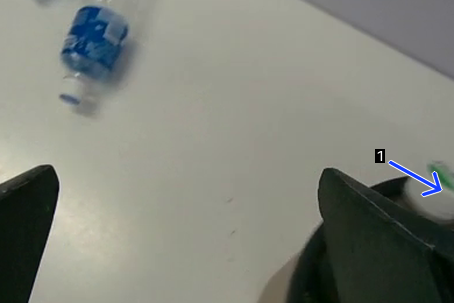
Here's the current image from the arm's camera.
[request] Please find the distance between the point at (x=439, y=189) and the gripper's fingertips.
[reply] 17.3 cm, roughly.
